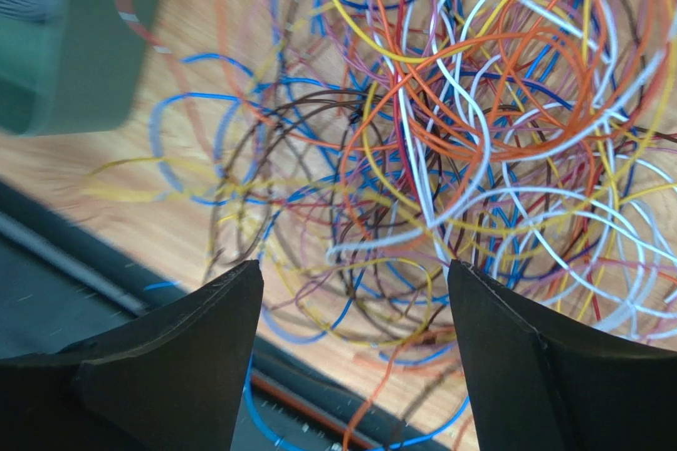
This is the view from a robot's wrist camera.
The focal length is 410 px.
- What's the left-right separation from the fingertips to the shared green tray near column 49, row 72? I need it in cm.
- 12.5 centimeters to the left
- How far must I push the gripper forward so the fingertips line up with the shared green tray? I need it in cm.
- 7.0 centimeters
